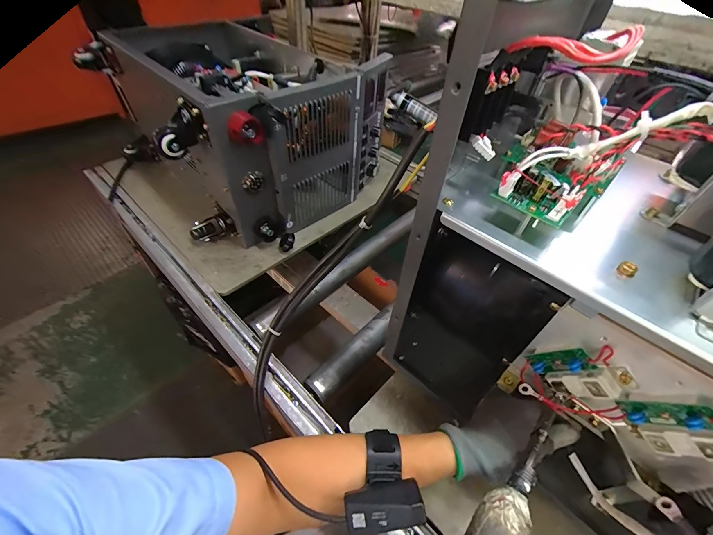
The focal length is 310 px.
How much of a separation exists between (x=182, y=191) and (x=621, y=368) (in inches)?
36.24

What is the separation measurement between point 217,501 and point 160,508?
4.3 cm

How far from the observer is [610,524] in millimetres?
384

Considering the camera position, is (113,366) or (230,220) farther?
(113,366)

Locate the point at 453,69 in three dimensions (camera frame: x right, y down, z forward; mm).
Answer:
(61, -126, 199)

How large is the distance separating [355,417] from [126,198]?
729mm

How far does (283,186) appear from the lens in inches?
23.18

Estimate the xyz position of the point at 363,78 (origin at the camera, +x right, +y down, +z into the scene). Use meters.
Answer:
(0.013, -0.355, 0.588)

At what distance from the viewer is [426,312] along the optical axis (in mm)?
450

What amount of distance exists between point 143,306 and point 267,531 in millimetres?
1455

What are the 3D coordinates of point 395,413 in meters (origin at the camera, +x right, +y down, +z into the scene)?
(0.054, 0.204, 0.436)

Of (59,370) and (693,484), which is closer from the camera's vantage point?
(693,484)

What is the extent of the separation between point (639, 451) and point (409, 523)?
26.7 cm

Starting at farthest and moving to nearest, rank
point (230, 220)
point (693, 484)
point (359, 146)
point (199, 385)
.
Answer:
point (199, 385)
point (359, 146)
point (230, 220)
point (693, 484)

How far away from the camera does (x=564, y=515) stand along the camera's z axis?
1.185 feet

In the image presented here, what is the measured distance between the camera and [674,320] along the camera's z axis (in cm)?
21.4

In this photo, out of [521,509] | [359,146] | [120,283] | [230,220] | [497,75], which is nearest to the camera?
[497,75]

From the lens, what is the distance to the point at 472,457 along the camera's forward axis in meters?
0.314

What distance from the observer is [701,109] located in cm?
20.7

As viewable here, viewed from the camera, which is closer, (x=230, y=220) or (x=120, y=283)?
(x=230, y=220)

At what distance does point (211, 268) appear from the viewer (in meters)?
0.605

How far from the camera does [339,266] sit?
630 mm

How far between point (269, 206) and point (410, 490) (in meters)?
0.511
